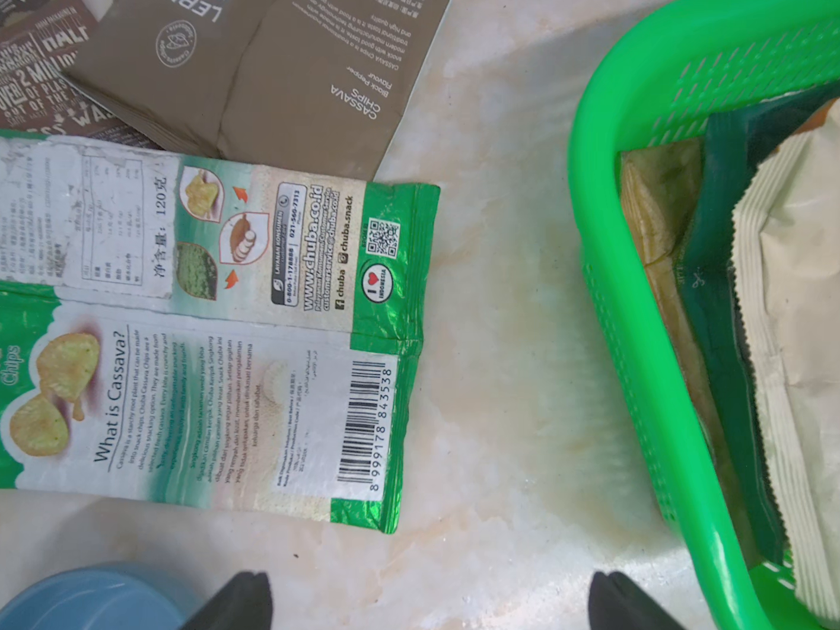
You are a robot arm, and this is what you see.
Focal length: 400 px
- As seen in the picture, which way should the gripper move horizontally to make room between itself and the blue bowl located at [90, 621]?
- right
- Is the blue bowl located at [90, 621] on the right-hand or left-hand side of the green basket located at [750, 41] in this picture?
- left
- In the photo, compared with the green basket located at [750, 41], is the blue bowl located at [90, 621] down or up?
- down
